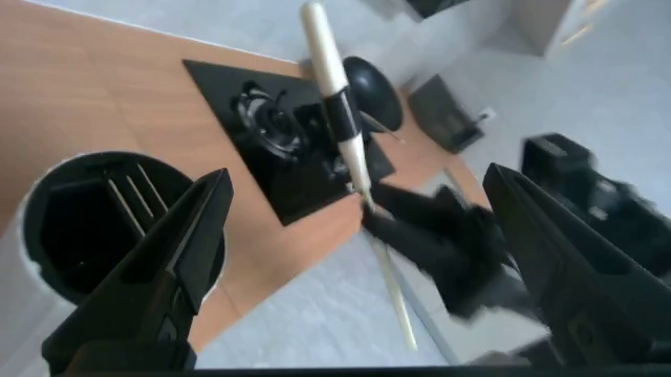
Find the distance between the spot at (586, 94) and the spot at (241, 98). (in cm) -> approx. 179.1 centimetres
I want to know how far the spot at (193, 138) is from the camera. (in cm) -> approx. 60.1 centimetres
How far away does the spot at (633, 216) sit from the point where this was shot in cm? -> approx. 28.2 centimetres
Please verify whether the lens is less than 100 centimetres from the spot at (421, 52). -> no
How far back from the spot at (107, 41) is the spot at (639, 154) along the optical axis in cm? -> approx. 111.3 centimetres
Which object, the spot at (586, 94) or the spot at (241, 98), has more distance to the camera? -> the spot at (586, 94)
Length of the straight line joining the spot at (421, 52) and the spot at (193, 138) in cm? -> approx. 129.5 centimetres
